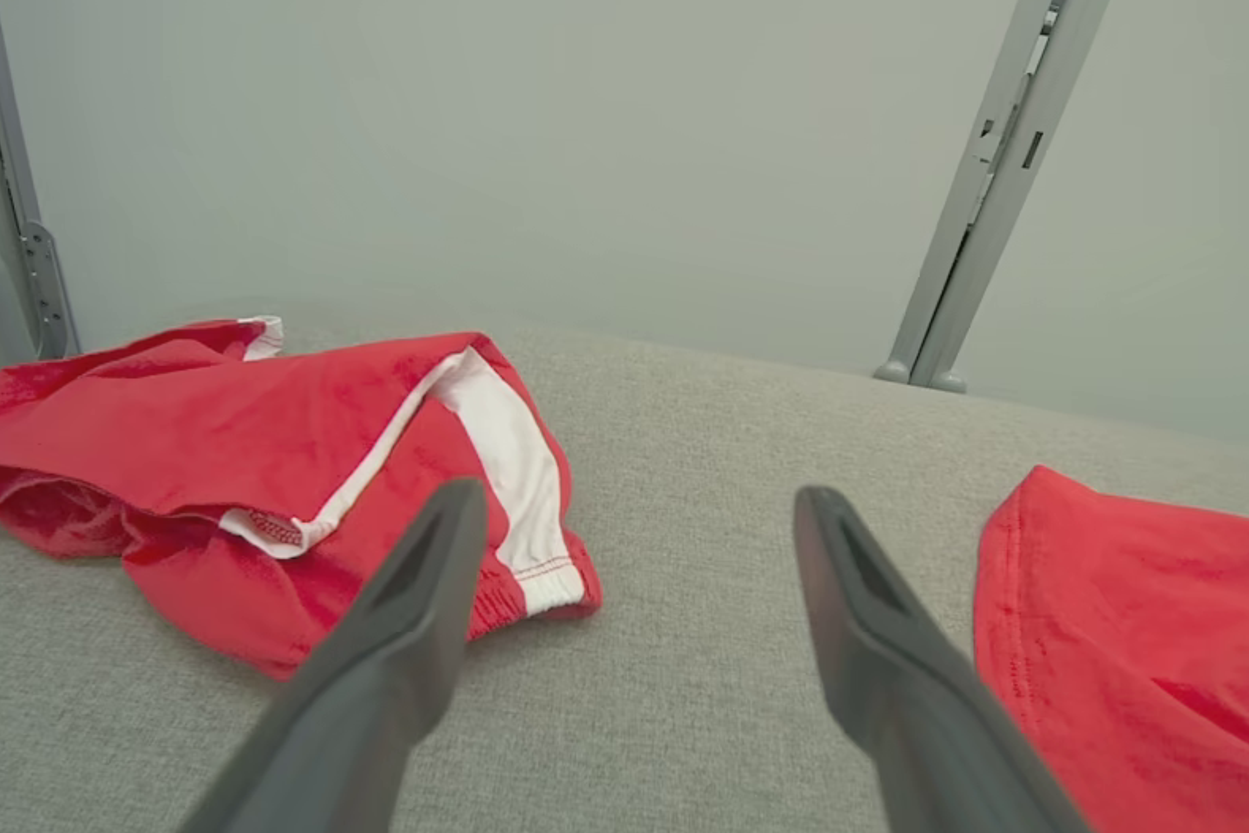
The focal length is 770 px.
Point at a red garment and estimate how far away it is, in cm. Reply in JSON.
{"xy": [225, 463], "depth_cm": 27.9}
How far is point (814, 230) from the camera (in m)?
0.802
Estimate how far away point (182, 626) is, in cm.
24.3
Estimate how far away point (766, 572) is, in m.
0.319
